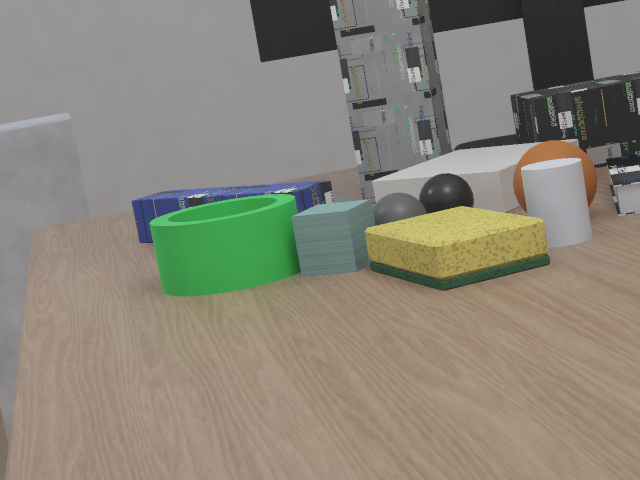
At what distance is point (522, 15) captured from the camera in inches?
56.54

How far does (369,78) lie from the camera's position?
1282 millimetres

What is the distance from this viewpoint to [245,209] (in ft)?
3.56

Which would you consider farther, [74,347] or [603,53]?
[603,53]

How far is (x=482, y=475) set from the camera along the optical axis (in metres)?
0.56

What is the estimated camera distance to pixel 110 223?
1.48m

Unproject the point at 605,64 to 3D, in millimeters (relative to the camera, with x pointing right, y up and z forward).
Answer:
(896, 551, 4824)

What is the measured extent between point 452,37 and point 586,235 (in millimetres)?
3654

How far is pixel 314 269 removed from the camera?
101.3 cm

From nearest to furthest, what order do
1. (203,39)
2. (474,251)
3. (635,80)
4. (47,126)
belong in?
1. (474,251)
2. (635,80)
3. (47,126)
4. (203,39)

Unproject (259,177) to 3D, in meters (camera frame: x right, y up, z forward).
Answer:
(-0.170, 0.176, 4.314)

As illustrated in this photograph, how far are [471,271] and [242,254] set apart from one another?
0.18 meters

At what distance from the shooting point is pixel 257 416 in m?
0.69

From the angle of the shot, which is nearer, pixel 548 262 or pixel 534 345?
pixel 534 345

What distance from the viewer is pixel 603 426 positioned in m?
0.59

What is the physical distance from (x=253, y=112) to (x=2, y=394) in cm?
198.9

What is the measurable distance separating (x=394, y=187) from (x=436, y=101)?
0.487ft

